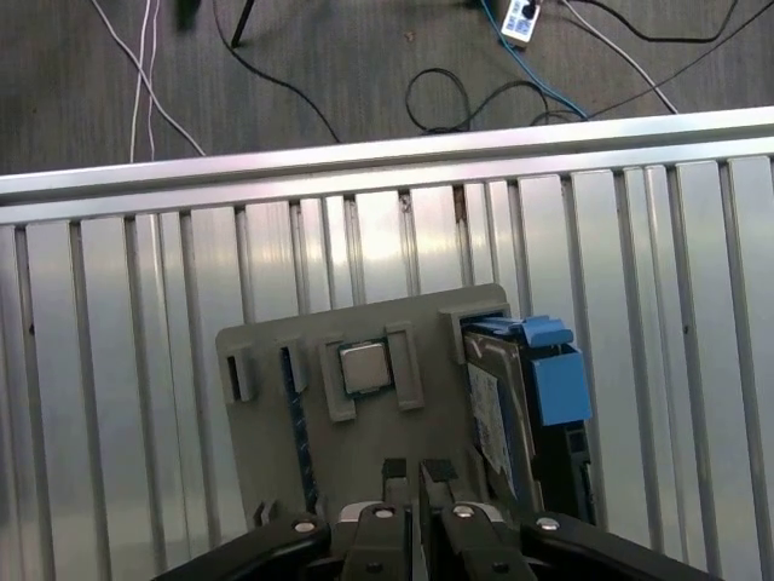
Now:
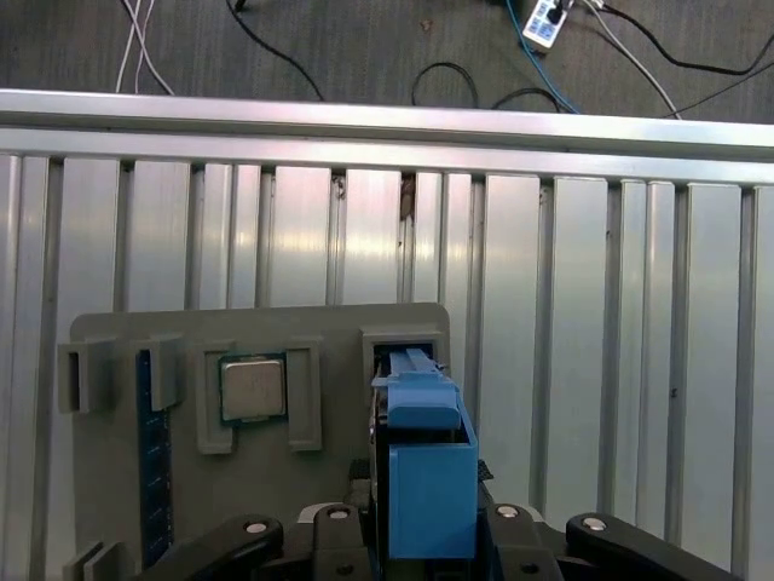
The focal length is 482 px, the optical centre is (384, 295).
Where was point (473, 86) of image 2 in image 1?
[461, 86]
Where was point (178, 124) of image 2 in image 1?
[273, 171]
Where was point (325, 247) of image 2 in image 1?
[402, 252]
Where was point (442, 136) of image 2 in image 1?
[479, 153]
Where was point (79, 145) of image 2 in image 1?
[199, 199]
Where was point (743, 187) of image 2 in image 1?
[718, 161]
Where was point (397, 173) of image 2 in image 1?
[449, 187]
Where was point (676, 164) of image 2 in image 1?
[664, 150]
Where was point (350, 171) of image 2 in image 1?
[412, 190]
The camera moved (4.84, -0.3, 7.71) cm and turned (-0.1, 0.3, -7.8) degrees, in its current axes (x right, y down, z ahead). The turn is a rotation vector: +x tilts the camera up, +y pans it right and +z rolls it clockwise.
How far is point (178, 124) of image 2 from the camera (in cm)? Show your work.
In image 1: (273, 171)
Lens distortion: small
With the camera's turn undone = (273, 171) rotated by (0.1, -0.3, 7.8) degrees = (288, 156)
Shift in x = 288 - 178 = 110 px
Pixels from centre = 288 - 384 = -96 px
Depth = (focal length × move right - pixels from centre × move ahead) / shift = (482 × 4.84 - (-96) × 7.71) / 110 = (2332.88 - (-740.16)) / 110 = 3073.04 / 110 = 27.9 cm
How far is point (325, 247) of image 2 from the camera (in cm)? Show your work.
In image 1: (402, 252)
Lens distortion: small
With the camera's turn undone = (402, 252) rotated by (0.1, -0.3, 7.8) degrees = (405, 254)
Shift in x = 405 - 325 = 80 px
Pixels from centre = 405 - 384 = 21 px
Depth = (focal length × move right - pixels from centre × move ahead) / shift = (482 × 4.84 - 21 × 7.71) / 80 = (2332.88 - 161.91) / 80 = 2170.97 / 80 = 27.1 cm
